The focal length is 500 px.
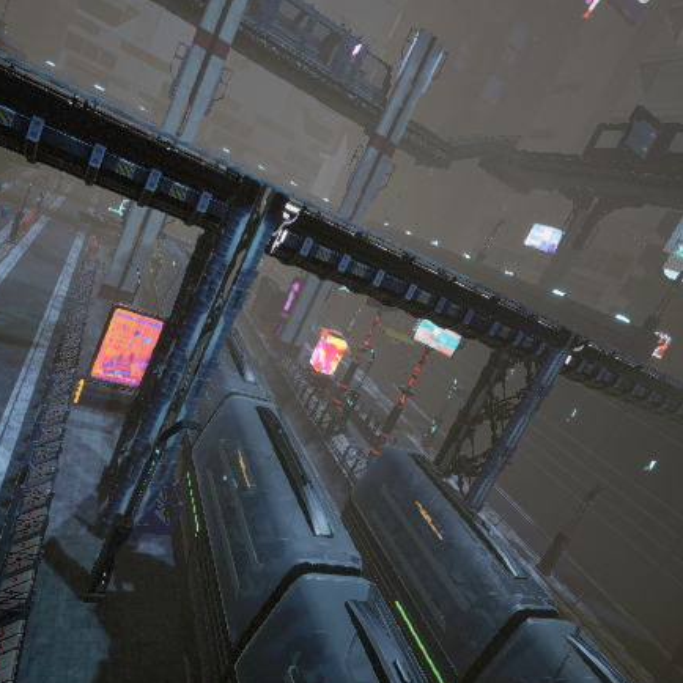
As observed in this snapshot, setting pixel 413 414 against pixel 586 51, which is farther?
pixel 586 51

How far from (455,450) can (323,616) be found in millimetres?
12847

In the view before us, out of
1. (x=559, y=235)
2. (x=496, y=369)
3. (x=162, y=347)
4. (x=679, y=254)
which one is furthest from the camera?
(x=559, y=235)

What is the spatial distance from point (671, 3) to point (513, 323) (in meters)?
57.8

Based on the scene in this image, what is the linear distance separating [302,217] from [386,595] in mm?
13081

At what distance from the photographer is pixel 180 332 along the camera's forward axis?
15.0m

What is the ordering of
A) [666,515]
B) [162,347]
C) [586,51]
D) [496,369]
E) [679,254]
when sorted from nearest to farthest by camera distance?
[162,347], [496,369], [666,515], [679,254], [586,51]

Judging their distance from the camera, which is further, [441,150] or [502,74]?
[502,74]

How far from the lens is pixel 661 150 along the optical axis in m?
33.9

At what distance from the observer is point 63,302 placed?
104ft

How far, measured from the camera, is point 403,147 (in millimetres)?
43787

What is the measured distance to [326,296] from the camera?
42.0 m

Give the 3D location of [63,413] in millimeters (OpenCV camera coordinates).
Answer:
(-10920, 2761, 19691)

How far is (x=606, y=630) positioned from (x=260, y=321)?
33.2 meters

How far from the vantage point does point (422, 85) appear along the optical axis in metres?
37.8

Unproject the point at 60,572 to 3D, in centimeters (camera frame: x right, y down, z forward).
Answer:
(-786, 641, 1418)

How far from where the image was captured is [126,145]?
1184cm

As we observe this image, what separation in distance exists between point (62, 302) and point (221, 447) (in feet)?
68.3

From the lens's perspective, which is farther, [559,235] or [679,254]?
[559,235]

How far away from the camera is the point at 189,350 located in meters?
14.5

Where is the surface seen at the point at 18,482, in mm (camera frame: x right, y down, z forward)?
(-10072, 4341, 15653)

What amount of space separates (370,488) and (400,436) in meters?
16.0

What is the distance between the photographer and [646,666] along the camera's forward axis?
77.5 ft
